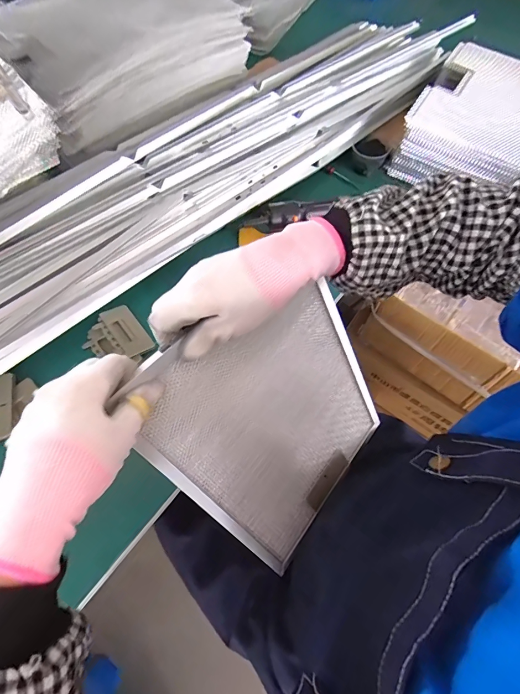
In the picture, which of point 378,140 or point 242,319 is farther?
point 378,140

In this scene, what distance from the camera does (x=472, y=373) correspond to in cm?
66.9

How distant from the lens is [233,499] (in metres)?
0.405

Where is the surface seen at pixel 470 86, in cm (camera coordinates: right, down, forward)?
(34.1, -42.3, 60.3)

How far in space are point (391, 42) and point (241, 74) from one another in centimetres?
27.4

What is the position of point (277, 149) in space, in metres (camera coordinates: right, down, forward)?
(0.028, -0.319, 0.600)

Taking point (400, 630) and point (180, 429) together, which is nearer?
point (400, 630)

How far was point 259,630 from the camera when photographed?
1.525 feet

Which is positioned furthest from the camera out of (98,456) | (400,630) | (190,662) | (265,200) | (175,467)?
(190,662)

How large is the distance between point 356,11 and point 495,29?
347mm

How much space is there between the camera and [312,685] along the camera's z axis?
0.243 metres

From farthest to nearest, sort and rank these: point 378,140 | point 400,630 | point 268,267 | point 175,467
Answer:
point 378,140 > point 175,467 > point 268,267 > point 400,630

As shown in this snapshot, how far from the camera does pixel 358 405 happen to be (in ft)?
1.761

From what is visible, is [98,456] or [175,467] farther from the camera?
[175,467]

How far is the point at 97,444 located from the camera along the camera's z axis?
0.244 m

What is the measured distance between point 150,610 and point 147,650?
0.092m

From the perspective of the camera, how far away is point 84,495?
226mm

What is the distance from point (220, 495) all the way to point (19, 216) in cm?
45.6

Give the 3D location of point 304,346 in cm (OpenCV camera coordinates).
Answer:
(5.2, -0.1, 43.5)

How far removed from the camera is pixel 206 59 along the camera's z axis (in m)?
0.605

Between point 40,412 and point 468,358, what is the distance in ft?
2.187

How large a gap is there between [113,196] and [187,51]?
0.275 m

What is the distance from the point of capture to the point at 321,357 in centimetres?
46.1
